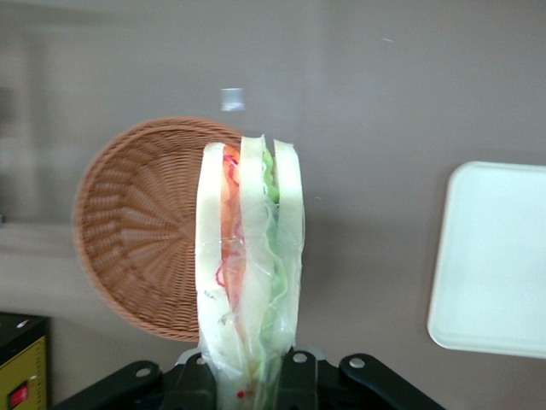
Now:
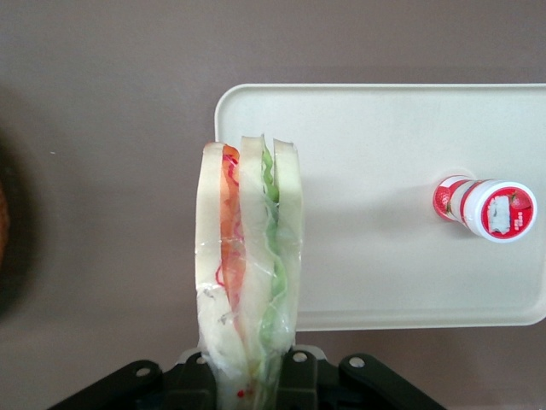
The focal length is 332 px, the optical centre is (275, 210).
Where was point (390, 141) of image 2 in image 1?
out of view
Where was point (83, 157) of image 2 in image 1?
[339, 202]
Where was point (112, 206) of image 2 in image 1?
[354, 239]
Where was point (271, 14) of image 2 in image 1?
[502, 110]
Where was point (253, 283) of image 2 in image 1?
moved
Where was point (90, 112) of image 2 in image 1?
[352, 169]
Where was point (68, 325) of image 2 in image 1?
[301, 326]
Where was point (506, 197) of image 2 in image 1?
out of view
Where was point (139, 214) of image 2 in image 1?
[373, 248]
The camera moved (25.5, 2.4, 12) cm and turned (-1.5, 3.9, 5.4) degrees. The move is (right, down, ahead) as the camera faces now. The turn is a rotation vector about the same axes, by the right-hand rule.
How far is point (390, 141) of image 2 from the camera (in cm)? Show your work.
In image 1: out of view, so can't triangulate
Depth ≈ 34.5 cm
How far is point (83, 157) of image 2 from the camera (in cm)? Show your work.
In image 1: (339, 202)
Lens distortion: small
With the camera's turn undone = (339, 202) rotated by (1.5, -3.9, -5.4) degrees = (314, 189)
Shift in x = 314 - 83 = 231 px
Pixels from centre = 314 - 275 = 39 px
Depth = (focal length * move right - pixels from centre * move ahead) / shift = (332 * 25.5 - 39 * 12) / 231 = (8466 - 468) / 231 = 7998 / 231 = 34.6 cm
